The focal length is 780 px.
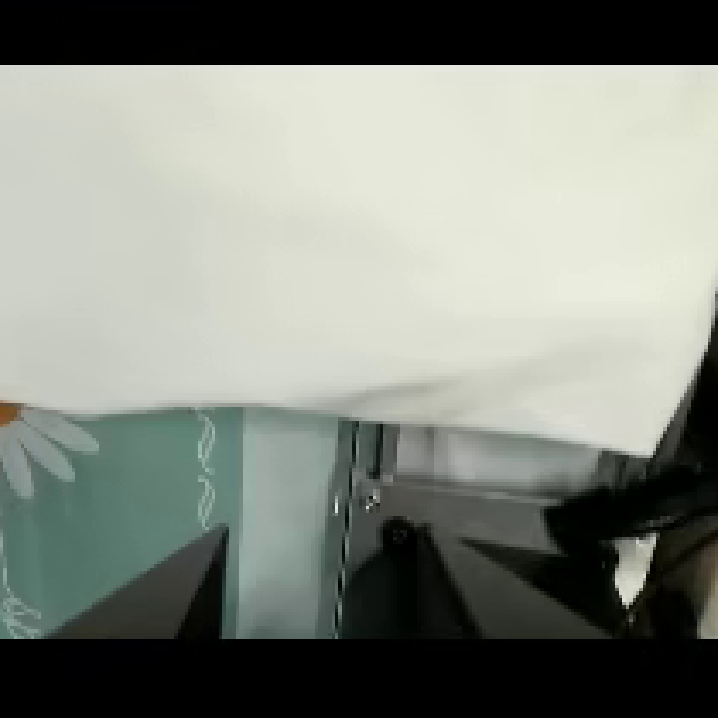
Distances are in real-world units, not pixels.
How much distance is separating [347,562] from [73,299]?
208 mm

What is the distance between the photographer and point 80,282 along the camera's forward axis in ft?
1.205

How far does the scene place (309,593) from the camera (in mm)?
453

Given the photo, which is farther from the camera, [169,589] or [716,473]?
[716,473]

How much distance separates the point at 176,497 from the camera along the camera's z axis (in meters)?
0.437

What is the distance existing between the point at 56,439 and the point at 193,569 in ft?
0.961

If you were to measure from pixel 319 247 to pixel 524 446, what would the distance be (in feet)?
0.510

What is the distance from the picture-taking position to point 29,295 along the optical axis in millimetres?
368

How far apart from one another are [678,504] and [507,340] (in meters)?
0.128

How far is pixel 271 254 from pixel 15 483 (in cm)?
20.6

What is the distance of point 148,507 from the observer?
17.29 inches

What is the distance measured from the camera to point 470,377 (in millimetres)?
373

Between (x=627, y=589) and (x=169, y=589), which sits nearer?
(x=169, y=589)

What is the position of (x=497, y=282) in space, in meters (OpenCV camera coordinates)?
(0.063, -0.035, 0.364)

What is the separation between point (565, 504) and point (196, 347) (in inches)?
8.49

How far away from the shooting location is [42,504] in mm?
439

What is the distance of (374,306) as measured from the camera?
0.366 meters

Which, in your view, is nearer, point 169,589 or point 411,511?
point 169,589

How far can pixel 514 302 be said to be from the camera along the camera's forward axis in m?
0.364

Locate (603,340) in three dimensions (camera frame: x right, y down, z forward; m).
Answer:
(0.112, -0.008, 0.368)

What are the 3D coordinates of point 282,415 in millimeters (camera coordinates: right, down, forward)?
(-42, 30, 421)
